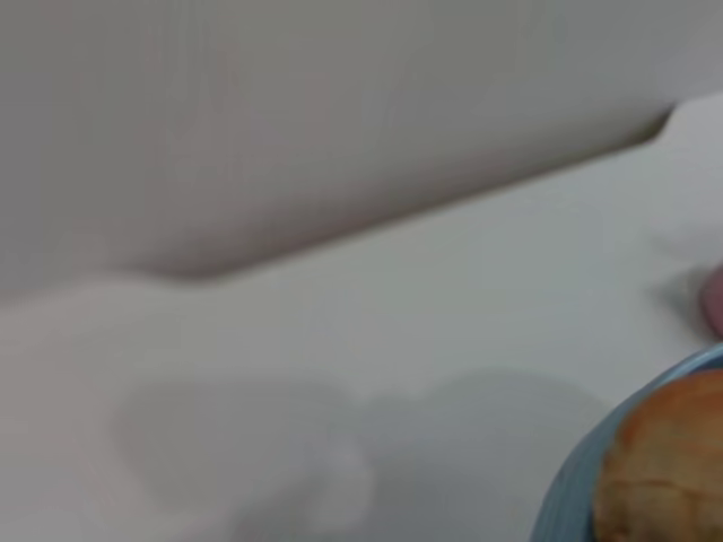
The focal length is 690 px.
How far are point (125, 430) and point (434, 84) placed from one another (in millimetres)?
225

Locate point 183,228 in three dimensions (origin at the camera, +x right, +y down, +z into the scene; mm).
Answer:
(-86, -23, 347)

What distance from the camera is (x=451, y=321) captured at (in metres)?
0.371

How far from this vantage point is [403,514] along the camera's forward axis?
0.309 m

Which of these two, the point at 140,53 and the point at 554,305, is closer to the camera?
the point at 140,53

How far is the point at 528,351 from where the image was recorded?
1.196 feet

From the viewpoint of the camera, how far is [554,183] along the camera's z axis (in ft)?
1.446

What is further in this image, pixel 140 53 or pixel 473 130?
pixel 473 130

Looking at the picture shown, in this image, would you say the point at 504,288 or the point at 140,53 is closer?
the point at 140,53

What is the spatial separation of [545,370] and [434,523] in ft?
0.332

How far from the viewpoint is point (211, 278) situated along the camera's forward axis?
1.285ft

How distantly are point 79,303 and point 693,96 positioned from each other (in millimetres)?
436

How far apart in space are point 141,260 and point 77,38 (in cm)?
13.2

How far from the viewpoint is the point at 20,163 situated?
0.906 feet

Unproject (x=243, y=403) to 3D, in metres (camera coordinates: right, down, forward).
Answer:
(-0.053, 0.063, 0.333)

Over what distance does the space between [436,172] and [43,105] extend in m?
0.226

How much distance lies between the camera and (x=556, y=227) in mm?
418

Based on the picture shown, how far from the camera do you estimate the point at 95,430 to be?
0.318 m

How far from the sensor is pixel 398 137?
1.211ft

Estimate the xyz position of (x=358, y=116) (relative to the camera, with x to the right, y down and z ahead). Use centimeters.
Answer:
(0.2, -7.8, 34.3)
